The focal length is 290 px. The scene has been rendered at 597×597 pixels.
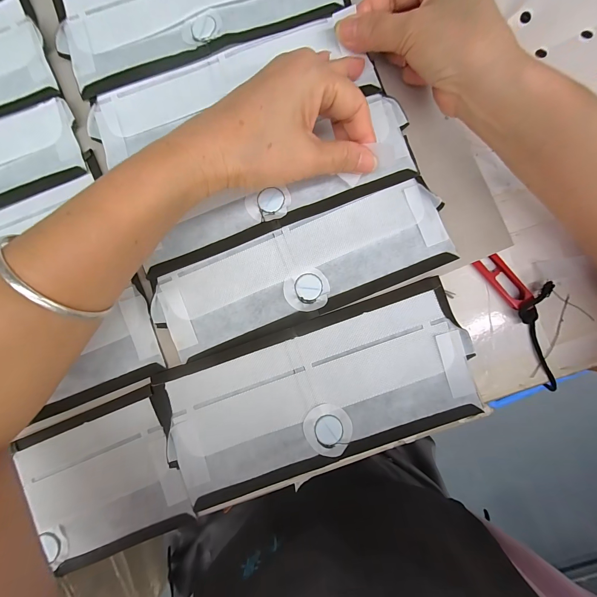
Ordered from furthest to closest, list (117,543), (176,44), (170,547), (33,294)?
(170,547) > (176,44) > (117,543) > (33,294)

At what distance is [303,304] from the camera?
229mm

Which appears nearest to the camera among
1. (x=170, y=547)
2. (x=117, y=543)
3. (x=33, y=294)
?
(x=33, y=294)

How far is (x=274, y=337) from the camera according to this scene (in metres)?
0.228

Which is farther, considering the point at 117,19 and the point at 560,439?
the point at 560,439

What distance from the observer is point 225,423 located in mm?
225

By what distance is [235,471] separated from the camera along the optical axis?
0.724 feet

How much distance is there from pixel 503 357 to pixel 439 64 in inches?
9.10

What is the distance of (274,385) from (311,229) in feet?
0.422

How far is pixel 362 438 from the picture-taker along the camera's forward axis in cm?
21.8

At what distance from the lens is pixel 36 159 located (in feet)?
0.796

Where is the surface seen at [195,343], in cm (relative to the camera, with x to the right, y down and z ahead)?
(-8.4, 3.7, 23.2)

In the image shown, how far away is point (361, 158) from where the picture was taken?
7.95 inches

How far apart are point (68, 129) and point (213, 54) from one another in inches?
5.43

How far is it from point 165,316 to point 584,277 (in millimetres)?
354

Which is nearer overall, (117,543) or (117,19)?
(117,543)

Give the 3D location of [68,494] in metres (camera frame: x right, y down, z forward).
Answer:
(-0.182, 0.155, 0.226)

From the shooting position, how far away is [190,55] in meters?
0.241

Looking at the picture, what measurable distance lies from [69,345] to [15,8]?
11.96 inches

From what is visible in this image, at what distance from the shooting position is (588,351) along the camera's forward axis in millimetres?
242

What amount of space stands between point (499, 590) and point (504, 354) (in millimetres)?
160

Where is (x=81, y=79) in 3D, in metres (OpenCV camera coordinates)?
(-0.183, -0.184, 0.241)

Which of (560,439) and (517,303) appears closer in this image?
(517,303)
